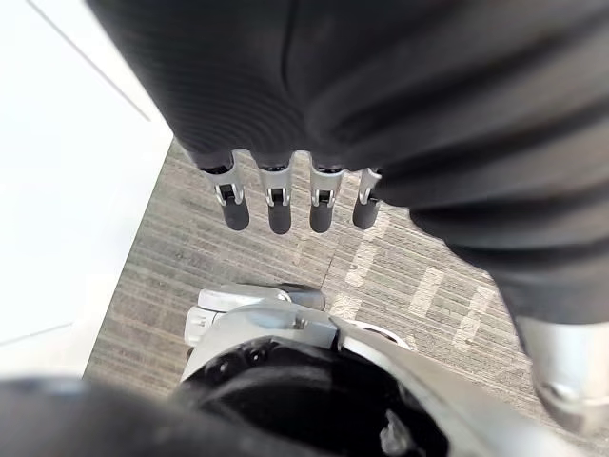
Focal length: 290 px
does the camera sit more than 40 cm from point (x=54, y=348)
Yes.
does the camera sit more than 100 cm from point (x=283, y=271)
No.
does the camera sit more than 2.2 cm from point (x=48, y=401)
Yes.
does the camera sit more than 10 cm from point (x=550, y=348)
No.
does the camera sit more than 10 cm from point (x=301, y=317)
Yes.
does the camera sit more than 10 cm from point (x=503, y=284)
No.
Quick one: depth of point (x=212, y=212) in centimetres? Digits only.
61.4
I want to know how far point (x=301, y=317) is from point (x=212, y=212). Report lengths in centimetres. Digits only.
52.4
